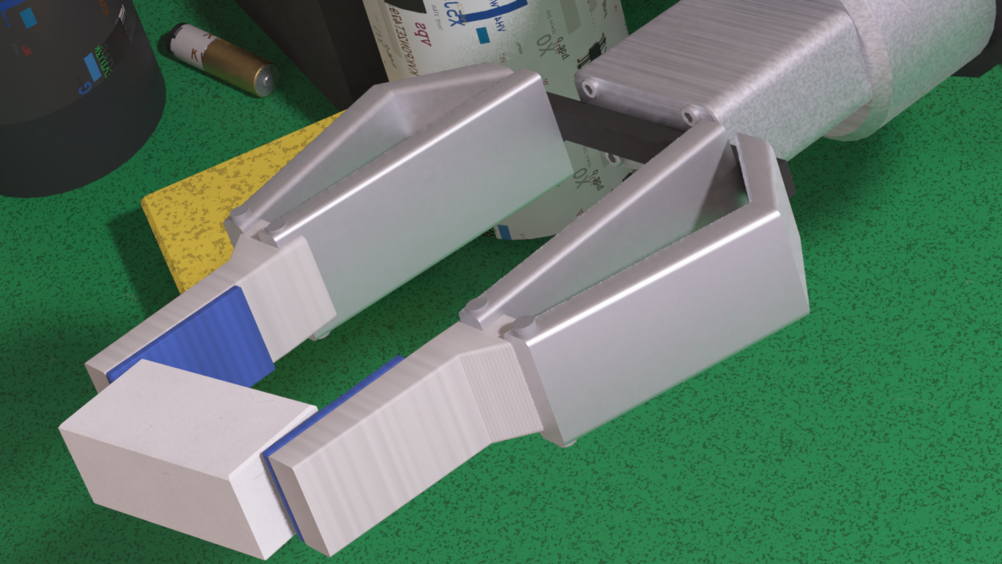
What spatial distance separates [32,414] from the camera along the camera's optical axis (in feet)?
3.31

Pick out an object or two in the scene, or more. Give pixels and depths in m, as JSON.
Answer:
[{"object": "block", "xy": [187, 454], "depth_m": 0.551}]

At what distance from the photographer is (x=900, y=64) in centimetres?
62.7

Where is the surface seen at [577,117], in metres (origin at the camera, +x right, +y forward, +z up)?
(0.017, 0.635, 0.037)

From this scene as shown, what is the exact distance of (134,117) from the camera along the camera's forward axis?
3.553 feet

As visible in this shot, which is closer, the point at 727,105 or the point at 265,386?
the point at 727,105

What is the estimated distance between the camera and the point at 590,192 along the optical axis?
3.274 feet

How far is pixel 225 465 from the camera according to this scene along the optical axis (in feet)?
1.78

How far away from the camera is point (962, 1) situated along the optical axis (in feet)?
2.08

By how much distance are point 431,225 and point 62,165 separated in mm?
469

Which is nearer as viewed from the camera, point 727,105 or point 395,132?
point 727,105

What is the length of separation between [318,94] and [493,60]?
163mm

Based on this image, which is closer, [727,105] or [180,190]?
[727,105]

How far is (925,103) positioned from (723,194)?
44.2cm

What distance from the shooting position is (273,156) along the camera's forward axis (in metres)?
1.01

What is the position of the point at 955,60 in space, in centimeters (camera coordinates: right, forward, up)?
(10.4, 64.3, 5.1)

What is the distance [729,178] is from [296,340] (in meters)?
0.10

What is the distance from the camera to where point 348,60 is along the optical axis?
104.0 cm
